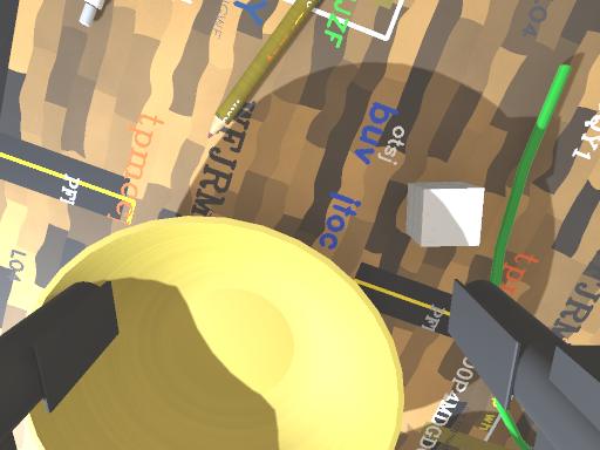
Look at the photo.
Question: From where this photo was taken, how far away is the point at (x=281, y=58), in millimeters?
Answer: approx. 198 mm

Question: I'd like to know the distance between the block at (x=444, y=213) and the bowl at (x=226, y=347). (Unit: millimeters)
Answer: approx. 156 mm

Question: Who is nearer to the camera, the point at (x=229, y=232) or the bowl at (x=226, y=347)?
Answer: the point at (x=229, y=232)

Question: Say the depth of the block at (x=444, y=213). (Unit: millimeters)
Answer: approx. 185 mm

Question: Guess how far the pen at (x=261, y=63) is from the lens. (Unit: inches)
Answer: approx. 7.5 in

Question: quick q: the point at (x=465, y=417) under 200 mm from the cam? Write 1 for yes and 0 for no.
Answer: 0

